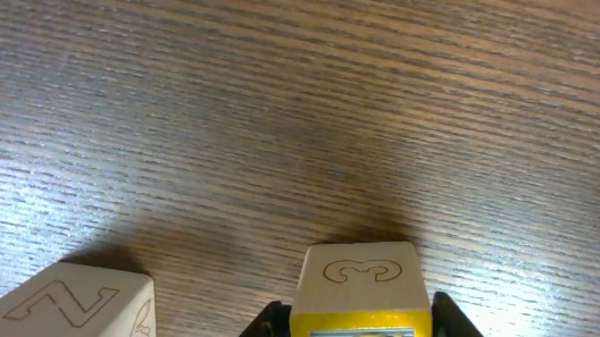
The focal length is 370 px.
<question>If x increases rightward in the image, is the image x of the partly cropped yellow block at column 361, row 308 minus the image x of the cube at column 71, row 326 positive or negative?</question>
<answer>positive</answer>
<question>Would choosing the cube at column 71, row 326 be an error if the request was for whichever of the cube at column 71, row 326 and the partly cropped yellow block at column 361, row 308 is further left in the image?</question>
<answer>no</answer>
